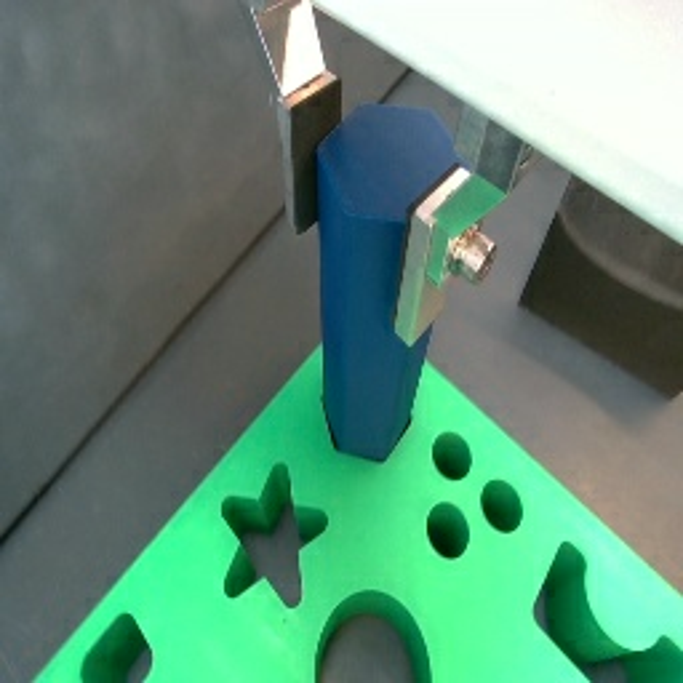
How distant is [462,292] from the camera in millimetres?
349

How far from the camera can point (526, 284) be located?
1.080 ft

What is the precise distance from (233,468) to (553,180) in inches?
14.54

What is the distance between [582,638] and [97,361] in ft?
1.054

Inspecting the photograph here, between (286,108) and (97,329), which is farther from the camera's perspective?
(97,329)

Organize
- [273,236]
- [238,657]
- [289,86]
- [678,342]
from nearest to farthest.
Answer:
[289,86] → [238,657] → [678,342] → [273,236]

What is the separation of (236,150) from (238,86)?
4.2 cm

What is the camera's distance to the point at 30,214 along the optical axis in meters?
0.268

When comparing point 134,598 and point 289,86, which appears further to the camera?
point 134,598

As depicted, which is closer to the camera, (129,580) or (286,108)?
(286,108)

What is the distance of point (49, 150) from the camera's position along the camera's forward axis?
0.275m

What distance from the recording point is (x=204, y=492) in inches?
8.88

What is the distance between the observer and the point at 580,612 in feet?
0.685

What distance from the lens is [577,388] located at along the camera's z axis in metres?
0.308

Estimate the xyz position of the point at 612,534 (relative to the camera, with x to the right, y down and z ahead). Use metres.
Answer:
(0.144, 0.074, 0.213)

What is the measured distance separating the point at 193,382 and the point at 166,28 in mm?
207

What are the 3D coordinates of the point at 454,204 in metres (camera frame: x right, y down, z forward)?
(0.034, -0.029, 0.116)

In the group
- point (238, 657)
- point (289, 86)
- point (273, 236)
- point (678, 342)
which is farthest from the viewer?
point (273, 236)

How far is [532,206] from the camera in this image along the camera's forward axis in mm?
393

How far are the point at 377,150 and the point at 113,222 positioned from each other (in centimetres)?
22.9

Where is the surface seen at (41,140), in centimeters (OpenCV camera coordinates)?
(-19.2, -10.1, 27.2)

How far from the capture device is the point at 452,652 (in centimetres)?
19.1

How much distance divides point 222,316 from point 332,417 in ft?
0.497
